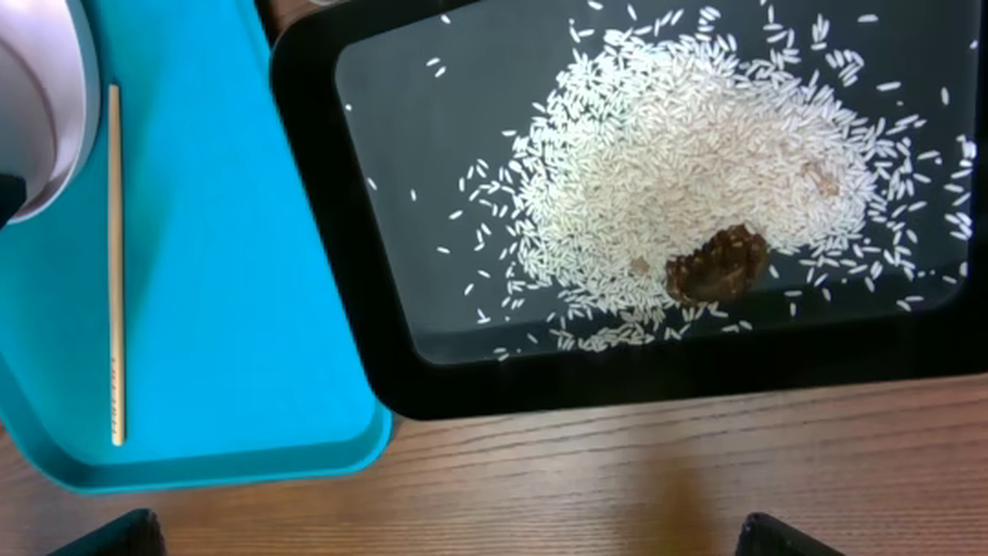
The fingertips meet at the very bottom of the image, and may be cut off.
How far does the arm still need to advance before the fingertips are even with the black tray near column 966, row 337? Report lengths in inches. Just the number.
5.7
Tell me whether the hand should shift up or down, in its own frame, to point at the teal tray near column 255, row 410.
down
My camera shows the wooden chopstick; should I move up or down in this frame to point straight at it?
up
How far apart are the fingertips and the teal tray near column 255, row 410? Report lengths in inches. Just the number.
11.9
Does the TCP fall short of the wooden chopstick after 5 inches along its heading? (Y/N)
Y.
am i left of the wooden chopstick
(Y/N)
N.
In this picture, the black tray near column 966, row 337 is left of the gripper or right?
right
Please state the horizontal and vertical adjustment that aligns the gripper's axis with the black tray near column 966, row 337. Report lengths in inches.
right: 8.3 and down: 1.3
